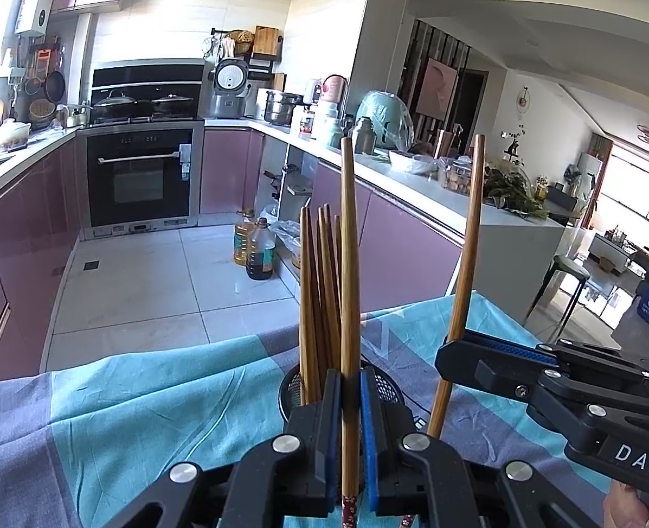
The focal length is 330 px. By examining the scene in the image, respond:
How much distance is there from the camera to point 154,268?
1741 millimetres

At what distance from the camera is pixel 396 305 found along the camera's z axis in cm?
100.3

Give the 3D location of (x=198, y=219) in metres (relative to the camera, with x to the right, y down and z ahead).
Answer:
(-0.905, -0.328, 2.265)

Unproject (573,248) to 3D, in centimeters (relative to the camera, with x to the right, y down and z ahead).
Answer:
(338.5, -28.9, 365.2)

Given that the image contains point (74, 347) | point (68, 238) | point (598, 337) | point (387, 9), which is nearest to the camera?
point (74, 347)

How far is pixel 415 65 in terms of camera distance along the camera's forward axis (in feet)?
9.70

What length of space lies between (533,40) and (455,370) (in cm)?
395.5

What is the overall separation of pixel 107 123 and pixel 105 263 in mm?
912

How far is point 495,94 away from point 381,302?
4.08 m

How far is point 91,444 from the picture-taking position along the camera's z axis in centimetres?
20.0

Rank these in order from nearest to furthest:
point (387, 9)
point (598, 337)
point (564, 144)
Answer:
point (387, 9) < point (598, 337) < point (564, 144)

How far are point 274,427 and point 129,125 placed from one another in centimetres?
214.1

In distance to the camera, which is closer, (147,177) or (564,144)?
(147,177)

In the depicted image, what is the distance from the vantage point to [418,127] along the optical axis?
3361 mm

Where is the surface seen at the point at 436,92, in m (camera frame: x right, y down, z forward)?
(1.198, -1.933, 3.216)

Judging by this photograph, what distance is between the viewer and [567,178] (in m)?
4.85

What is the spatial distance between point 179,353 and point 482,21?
147.03 inches

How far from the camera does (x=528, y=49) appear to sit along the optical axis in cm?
273.4

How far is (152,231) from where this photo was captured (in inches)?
83.59

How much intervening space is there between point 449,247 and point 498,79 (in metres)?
4.19

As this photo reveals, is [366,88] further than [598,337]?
No

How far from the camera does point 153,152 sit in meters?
1.88

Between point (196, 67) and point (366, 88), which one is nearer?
point (366, 88)
